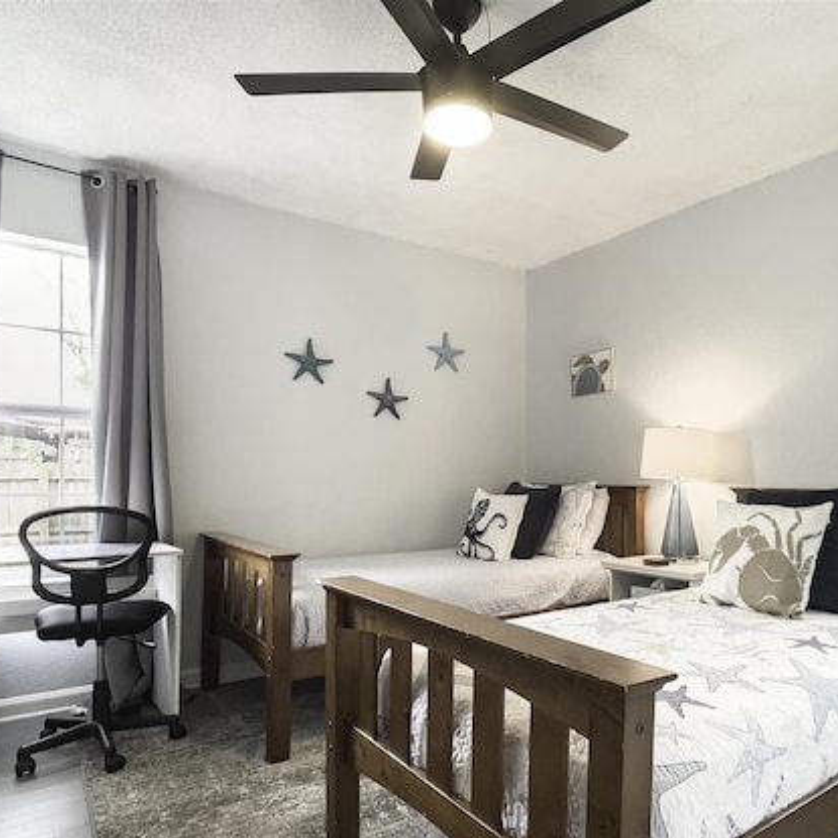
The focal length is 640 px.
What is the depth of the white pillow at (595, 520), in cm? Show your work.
Opposite edges: (605, 487), (586, 553)
Actual size ~ 38.0 cm
Apparent size = sqrt((605 - 586)**2 + (553 - 487)**2) = 69 px
Depth = focal length * actual size / apparent size = 640 * 38.0 / 69 = 352.5 cm
